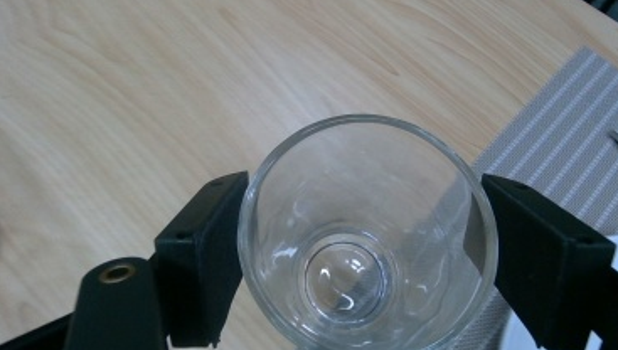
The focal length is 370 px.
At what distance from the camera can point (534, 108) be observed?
27.4 cm

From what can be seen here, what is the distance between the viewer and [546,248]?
7.3 centimetres

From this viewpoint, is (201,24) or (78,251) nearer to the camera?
(78,251)

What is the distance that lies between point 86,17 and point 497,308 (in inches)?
14.45

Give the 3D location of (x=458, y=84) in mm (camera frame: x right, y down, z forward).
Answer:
(118, -70, 282)

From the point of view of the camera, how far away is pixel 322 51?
0.291 metres

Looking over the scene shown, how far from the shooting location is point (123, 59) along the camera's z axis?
284mm

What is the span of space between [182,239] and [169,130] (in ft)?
0.678

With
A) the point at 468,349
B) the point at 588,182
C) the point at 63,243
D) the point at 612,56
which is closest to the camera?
the point at 468,349

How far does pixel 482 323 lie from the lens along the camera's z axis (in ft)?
0.699

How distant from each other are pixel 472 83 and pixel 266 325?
23.2 cm

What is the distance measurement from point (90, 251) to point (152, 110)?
0.103m

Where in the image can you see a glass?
[367, 236]

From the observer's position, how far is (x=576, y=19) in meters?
0.312

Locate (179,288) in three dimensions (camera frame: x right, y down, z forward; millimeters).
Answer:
(-26, 23, 75)

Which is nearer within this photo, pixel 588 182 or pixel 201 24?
pixel 588 182

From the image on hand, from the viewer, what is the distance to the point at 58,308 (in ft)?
0.704

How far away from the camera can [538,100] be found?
277 millimetres
